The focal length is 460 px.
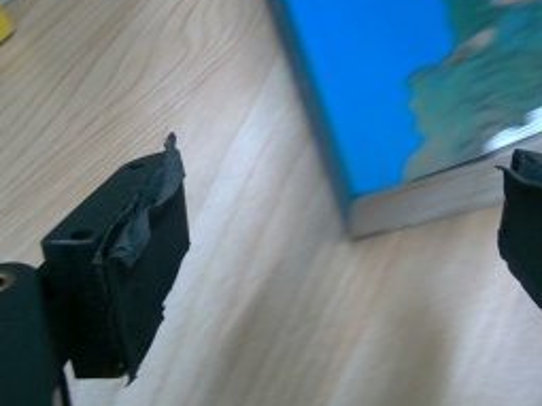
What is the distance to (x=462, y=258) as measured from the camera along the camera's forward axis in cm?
12.6

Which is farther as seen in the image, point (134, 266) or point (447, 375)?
point (447, 375)

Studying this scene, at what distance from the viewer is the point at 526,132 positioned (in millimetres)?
107

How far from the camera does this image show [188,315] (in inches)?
4.92

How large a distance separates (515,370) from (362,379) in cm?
3.9

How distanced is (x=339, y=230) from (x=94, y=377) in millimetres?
76

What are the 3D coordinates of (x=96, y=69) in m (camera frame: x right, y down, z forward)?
(-0.062, -0.048, 0.170)

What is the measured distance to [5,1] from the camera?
0.189 m

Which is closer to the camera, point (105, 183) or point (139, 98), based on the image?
point (105, 183)

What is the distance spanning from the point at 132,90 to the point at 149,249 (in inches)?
3.75

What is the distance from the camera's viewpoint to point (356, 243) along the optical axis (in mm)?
131

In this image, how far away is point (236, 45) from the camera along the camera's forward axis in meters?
0.171

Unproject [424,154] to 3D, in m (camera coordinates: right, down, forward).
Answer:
(0.037, -0.012, 0.109)

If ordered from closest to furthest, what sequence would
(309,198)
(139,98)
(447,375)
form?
(447,375) → (309,198) → (139,98)

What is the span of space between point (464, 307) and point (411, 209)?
0.030 m

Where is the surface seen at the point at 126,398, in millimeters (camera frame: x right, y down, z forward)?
(-35, 48, 117)

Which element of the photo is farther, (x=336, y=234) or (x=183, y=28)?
(x=183, y=28)

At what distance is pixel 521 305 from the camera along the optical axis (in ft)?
0.388

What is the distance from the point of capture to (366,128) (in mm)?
114

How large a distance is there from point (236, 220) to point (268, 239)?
0.011 meters

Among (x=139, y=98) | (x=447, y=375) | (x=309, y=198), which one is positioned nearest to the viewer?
(x=447, y=375)

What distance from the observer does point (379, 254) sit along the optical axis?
12.9 cm

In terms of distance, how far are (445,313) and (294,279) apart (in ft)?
0.136
